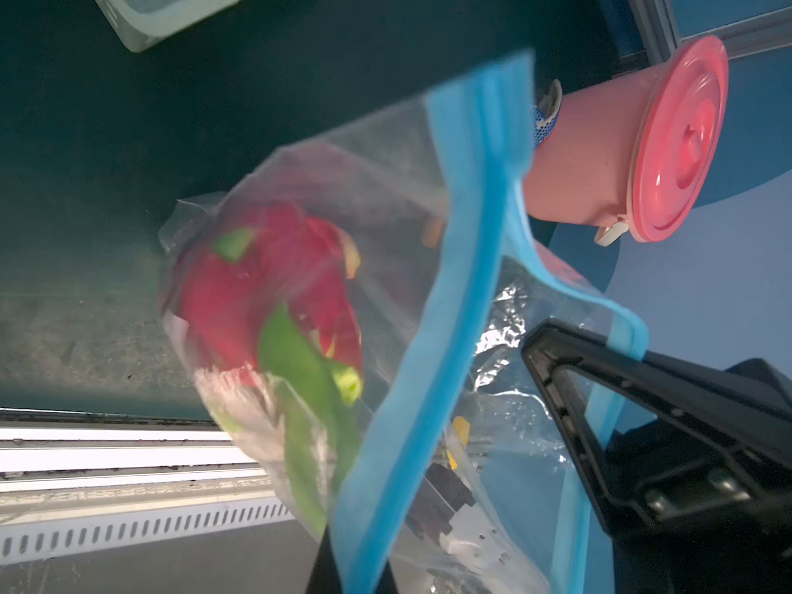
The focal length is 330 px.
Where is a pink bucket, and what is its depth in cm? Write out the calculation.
Position in the image: (622, 159)
Opposite edges: (562, 100), (710, 162)
Size in the image = √((710 - 562)² + (162 - 100)²) = 160 px
Actual size ≈ 20.7 cm
Distance from the camera = focal length · actual size / size in the image = 330 · 20.7 / 160 = 42.7 cm
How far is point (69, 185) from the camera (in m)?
0.258
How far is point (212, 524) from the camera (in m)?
0.411
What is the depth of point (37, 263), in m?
0.260
